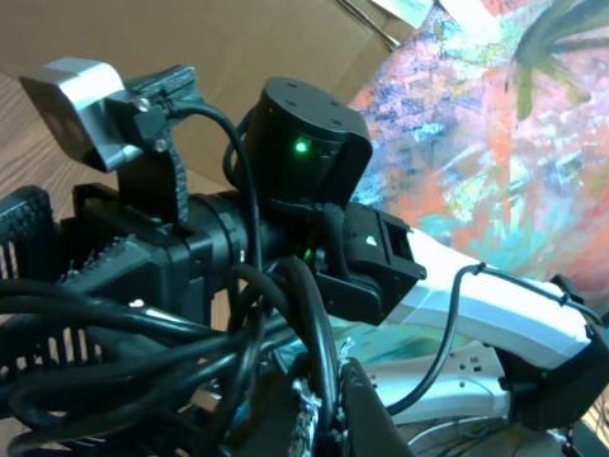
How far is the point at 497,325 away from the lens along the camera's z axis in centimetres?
32.7

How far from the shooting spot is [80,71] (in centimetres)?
17.3

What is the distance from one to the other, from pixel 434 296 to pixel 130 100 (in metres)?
0.23

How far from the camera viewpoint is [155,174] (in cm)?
19.8

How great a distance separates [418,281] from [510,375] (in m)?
0.19

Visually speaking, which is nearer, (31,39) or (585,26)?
(31,39)

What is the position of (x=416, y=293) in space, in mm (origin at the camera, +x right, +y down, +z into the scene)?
(82, 48, 294)

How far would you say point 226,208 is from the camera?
238 millimetres

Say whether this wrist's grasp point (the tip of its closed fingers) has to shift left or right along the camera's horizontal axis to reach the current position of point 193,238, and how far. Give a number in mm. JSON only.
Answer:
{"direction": "left", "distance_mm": 56}

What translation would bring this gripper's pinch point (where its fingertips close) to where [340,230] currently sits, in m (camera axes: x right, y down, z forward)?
(0.016, -0.033, 0.158)

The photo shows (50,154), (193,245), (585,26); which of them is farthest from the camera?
(585,26)

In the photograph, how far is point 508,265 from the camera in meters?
1.16

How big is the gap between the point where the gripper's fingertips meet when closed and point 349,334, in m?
1.23

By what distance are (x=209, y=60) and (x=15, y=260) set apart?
0.61 meters

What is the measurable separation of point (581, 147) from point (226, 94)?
814 mm

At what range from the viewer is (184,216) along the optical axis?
0.20m

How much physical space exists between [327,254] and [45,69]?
167 millimetres

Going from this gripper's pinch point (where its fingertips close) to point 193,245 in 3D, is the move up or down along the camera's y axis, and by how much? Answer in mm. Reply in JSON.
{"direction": "up", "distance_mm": 26}

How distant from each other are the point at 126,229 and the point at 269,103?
0.316 ft

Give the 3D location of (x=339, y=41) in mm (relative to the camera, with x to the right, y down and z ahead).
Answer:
(62, -330, 723)

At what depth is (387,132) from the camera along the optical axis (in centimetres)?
85.9

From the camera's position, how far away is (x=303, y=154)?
0.23 m

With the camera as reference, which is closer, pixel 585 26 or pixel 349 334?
pixel 585 26

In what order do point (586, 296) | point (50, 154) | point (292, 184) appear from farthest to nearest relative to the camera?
point (586, 296), point (50, 154), point (292, 184)

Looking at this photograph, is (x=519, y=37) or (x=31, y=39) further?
(x=519, y=37)

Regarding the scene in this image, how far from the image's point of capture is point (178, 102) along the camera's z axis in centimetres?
19.2

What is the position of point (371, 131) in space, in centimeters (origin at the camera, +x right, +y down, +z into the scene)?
(14.1, -20.3, 85.7)
